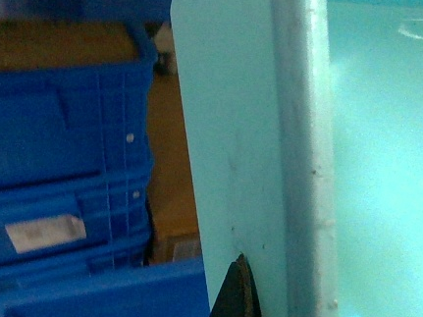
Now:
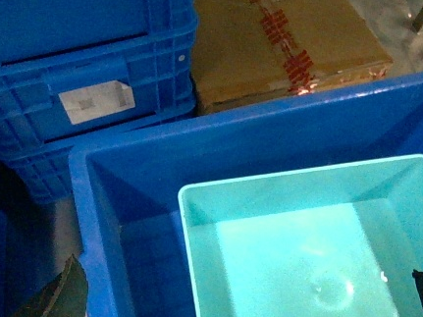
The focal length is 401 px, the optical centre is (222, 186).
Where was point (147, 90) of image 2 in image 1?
[99, 223]
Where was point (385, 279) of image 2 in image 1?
out of view
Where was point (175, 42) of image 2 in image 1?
[128, 182]
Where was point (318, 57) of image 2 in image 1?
hidden
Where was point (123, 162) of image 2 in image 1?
[49, 314]
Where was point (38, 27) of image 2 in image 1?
out of view
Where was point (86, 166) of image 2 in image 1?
out of view
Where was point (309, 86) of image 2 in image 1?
hidden
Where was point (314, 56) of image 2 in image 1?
hidden
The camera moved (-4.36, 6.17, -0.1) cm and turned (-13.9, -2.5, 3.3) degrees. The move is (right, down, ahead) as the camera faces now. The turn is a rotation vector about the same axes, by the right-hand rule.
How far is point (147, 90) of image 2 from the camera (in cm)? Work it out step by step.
Match in image 1: (99, 223)
Lens distortion: small
Corrected for the turn = (99, 223) rotated by (13.9, 2.5, -3.3) degrees = (117, 132)
Parallax in y = 132 - 90 = 42 px
Pixels from centre = 132 - 186 = -54 px
Depth = (focal length × move down - pixels from centre × move ahead) / parallax = (401 × 6.17 - (-54) × (-0.1)) / 42 = (2474.17 - 5.4) / 42 = 2468.77 / 42 = 58.8 cm
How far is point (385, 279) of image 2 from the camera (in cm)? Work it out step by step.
Match in image 1: out of view, so can't triangulate
Estimated depth ≈ 51.8 cm
